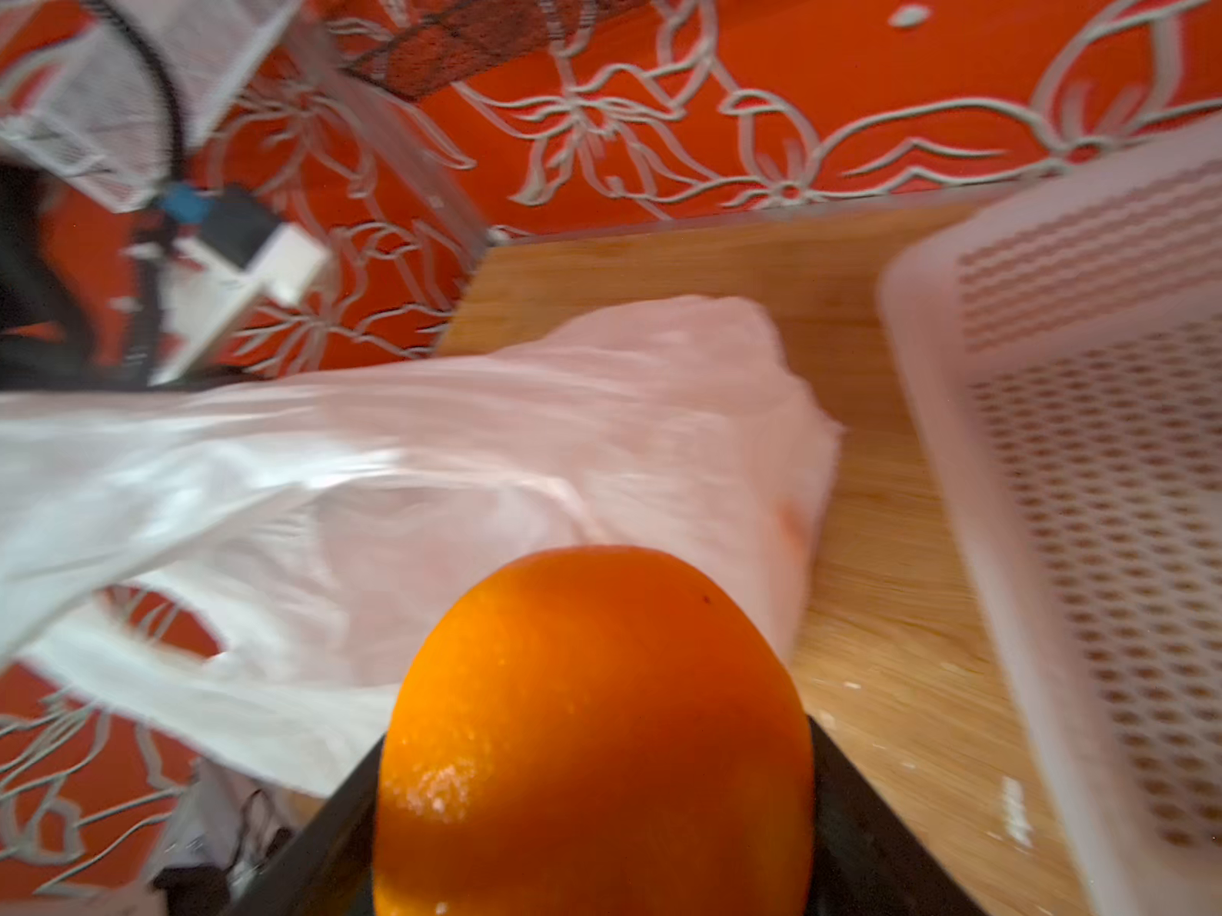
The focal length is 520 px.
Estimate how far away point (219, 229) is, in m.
0.24
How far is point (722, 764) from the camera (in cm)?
6.4
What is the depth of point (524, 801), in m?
0.06
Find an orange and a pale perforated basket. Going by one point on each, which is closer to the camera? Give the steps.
Orange: at (679, 747), depth: about 6.3 cm
Pale perforated basket: at (1125, 328), depth: about 34.0 cm
Depths: 6.3 < 34.0
Closer to the camera: orange
